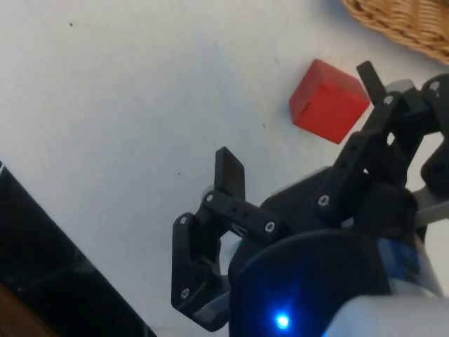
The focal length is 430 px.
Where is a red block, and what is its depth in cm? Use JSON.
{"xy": [330, 100], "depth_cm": 36.6}
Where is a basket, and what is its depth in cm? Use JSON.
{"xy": [400, 22], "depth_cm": 32.3}
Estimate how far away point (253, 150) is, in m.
0.46
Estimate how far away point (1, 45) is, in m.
0.40
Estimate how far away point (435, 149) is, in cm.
45.0
